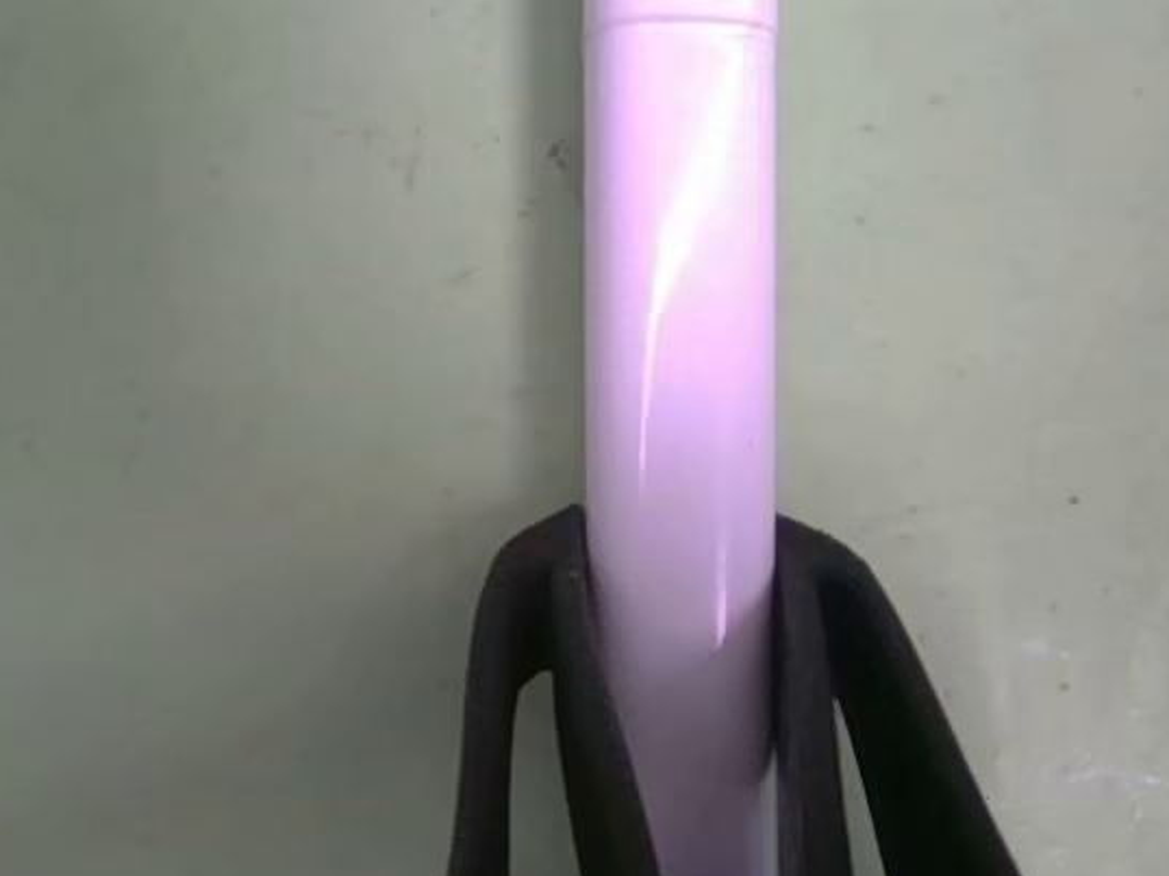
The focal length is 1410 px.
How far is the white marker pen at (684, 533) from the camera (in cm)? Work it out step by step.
Physical size: about 1.5 cm
Edge pixels: (590, 533), (772, 533)
Apparent size = 772 - 590 = 182 px
Distance from the camera = focal length * physical size / apparent size = 1410 * 1.5 / 182 = 11.6 cm
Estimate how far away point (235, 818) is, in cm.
13.3
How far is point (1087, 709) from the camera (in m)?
0.132
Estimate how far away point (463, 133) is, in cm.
12.7
